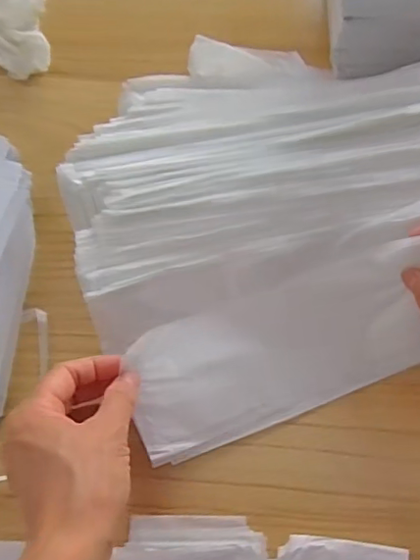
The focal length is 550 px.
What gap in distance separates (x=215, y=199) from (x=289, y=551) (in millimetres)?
232

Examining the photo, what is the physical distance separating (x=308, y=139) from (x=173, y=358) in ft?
0.576

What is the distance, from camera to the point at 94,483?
0.893 ft

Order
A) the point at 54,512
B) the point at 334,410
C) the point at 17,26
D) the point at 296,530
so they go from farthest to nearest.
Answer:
the point at 17,26, the point at 334,410, the point at 296,530, the point at 54,512

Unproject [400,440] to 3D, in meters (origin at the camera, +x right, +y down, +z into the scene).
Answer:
(0.137, 0.116, 0.376)

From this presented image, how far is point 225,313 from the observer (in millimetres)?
373

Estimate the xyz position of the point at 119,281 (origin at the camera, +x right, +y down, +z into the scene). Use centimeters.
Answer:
(-5.8, 0.2, 36.8)

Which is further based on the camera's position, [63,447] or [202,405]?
[202,405]

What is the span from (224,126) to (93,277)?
0.482 ft

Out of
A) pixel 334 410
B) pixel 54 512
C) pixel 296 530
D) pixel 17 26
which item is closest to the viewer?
pixel 54 512

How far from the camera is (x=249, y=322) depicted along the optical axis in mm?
375

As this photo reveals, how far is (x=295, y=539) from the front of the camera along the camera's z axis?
1.077 feet

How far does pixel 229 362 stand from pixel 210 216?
100mm

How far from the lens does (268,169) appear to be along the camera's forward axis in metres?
0.375

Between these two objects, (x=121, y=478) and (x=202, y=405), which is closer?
(x=121, y=478)

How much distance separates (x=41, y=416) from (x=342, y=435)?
0.662ft

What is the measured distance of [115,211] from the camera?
0.378m

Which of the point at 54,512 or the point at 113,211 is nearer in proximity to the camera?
the point at 54,512

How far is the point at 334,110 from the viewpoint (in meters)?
0.397

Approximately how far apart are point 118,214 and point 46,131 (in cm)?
15.4

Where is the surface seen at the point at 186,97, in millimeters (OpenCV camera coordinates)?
(-16, -138, 432)

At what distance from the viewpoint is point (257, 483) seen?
35.9cm

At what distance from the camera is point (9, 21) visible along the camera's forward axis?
49.5 centimetres
